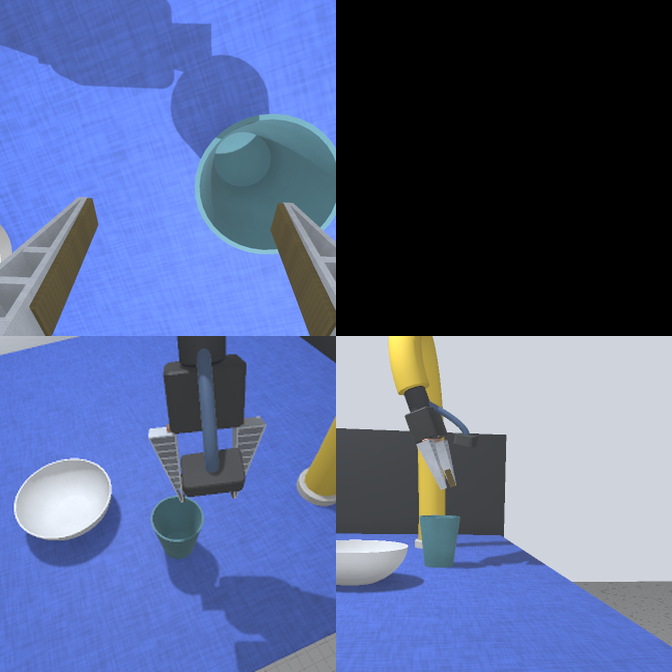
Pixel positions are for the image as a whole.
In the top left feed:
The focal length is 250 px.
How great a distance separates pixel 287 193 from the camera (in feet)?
0.64

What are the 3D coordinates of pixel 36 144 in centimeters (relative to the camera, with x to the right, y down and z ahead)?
(-14.0, -2.5, 27.4)

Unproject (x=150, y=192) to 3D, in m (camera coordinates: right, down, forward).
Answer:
(-0.018, 0.025, 0.267)

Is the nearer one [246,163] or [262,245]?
[262,245]

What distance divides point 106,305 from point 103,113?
8.79 inches

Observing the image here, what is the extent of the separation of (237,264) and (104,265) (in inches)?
5.86

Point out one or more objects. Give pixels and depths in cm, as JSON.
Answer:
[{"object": "cup", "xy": [266, 178], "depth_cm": 23.5}]

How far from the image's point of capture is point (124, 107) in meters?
0.25

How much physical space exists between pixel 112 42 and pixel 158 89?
6.2 centimetres

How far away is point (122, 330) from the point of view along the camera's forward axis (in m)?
0.31

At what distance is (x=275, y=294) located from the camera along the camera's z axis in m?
0.27

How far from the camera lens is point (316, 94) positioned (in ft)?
0.74

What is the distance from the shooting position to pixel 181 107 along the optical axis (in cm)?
24.5

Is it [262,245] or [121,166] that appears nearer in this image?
[262,245]

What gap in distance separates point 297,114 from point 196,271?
19.2 centimetres

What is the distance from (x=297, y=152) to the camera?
0.594ft

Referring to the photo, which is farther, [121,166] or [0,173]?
[0,173]

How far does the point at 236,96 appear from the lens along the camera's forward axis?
0.24 meters
